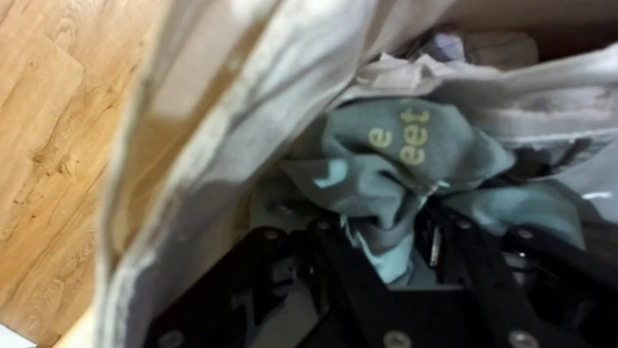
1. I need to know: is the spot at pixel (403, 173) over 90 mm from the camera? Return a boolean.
true
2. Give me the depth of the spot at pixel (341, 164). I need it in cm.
11.7
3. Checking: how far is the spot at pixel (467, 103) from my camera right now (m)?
0.114
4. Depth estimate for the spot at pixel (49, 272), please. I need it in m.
1.119
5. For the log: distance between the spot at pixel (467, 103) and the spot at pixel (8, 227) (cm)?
133.9
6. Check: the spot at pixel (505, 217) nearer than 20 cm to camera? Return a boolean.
true
